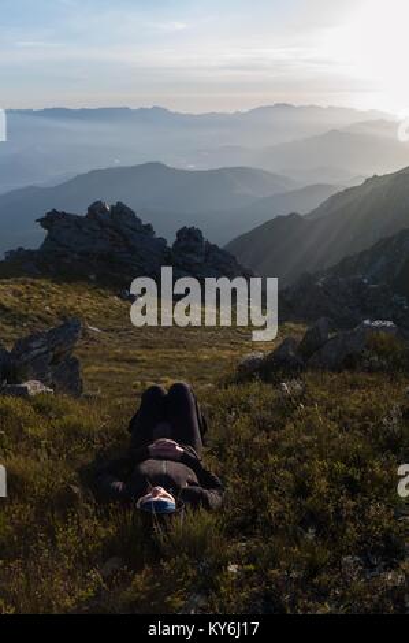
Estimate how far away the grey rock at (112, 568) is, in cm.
627.0
